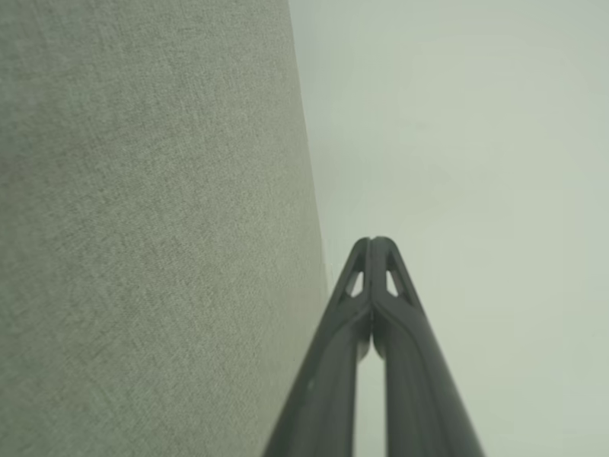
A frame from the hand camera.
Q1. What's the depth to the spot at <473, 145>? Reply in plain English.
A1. Looking through the camera, the spot at <473, 145> is about 535 millimetres away.

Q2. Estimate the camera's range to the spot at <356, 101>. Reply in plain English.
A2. The spot at <356, 101> appears at a camera distance of 553 millimetres.

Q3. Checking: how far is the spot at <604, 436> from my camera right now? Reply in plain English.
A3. The spot at <604, 436> sits 704 millimetres from the camera.

